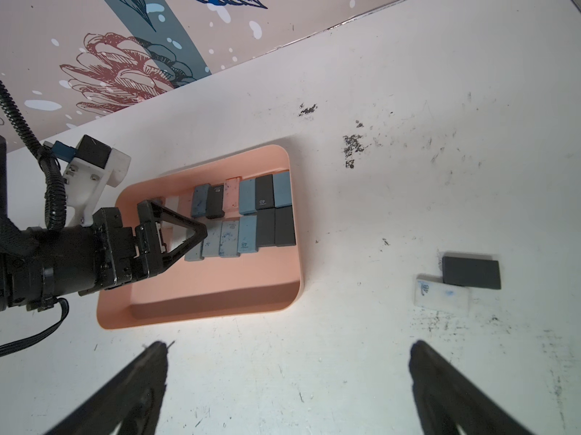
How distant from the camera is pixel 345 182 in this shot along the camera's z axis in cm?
30.8

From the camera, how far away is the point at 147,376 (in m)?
0.08

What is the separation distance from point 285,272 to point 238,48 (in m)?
0.39

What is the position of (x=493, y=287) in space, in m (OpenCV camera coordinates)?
(0.186, 0.060, 0.227)

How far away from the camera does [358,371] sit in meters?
0.24

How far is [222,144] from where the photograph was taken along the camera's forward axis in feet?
1.28

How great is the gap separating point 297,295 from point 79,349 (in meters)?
0.33

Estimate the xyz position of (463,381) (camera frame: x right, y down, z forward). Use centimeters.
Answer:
(5.2, 4.6, 7.4)

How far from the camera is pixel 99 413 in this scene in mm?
63

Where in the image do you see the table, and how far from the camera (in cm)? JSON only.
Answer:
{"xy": [356, 376], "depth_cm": 24.3}

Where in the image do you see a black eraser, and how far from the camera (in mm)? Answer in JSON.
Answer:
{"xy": [470, 271], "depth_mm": 235}

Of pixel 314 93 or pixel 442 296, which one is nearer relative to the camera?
pixel 442 296

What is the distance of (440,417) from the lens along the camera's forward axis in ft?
0.27

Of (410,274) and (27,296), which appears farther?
(410,274)

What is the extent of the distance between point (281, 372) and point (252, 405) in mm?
44

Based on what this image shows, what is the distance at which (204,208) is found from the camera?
343mm

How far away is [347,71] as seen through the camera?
1.186 ft

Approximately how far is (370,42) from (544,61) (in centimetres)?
20.7

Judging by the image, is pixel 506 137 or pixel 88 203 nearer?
pixel 88 203
